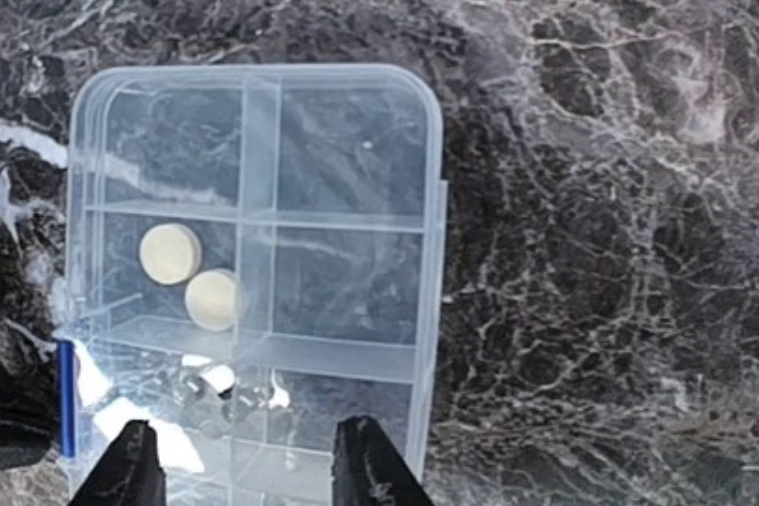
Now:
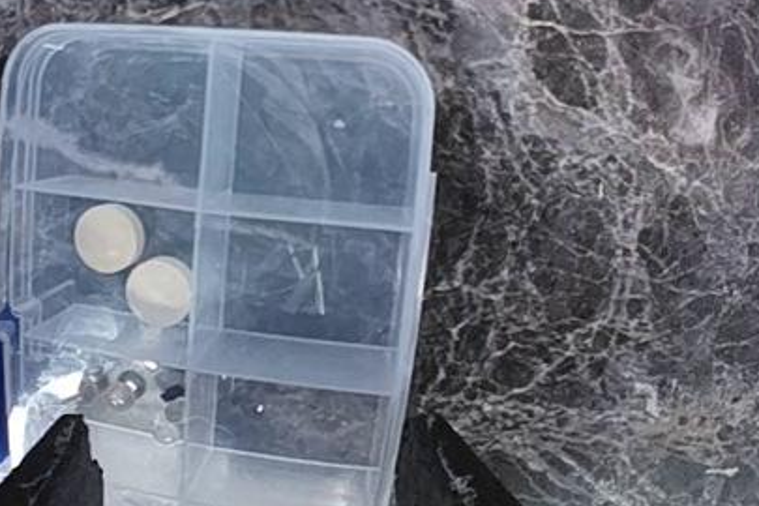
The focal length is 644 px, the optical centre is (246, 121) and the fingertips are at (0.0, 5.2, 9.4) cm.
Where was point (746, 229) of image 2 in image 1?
out of view
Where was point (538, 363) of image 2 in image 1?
[563, 360]
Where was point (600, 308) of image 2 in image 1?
[621, 305]
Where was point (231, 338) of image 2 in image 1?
[277, 340]
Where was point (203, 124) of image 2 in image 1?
[241, 146]
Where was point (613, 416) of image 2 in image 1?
[642, 412]
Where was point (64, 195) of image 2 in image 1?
[129, 215]
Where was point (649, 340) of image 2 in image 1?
[672, 335]
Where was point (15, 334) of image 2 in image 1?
[86, 337]
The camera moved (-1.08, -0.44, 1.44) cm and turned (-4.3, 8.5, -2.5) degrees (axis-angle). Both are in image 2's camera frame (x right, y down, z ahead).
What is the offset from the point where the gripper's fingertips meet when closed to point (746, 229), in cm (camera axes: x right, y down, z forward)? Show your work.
Match in image 1: out of view, so can't triangulate
Depth ~ 9.3 cm
Right of the camera ~ 9.3 cm
Down from the camera ~ 2.0 cm
From the fingertips = (right, down, depth) - fingertips = (9.3, 2.0, 9.3) - (0.0, 5.2, 9.4) = (9.3, -3.2, -0.1) cm
Between the fingers? no
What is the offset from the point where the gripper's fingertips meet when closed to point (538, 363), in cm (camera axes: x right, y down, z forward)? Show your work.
Match in image 1: (563, 360)
Lens distortion: large, but it has little effect on this depth
With the camera's turn undone = (563, 360) rotated by (4.3, -8.5, 2.5) degrees = (437, 305)
Disparity in x = 437 - 538 = -101 px
Pixels from centre = 437 - 246 = 191 px
Depth = (focal length * move right - pixels from centre * move ahead) / disparity = (644 * (-1.08) - 191 * 1.44) / (-101) = (-695.52 - 275.04) / (-101) = -970.56 / (-101) = 9.6 cm
Right of the camera ~ 4.9 cm
Down from the camera ~ 4.1 cm
From the fingertips = (right, down, depth) - fingertips = (4.9, 4.1, 9.6) - (0.0, 5.2, 9.4) = (4.9, -1.1, 0.2) cm
Between the fingers? maybe
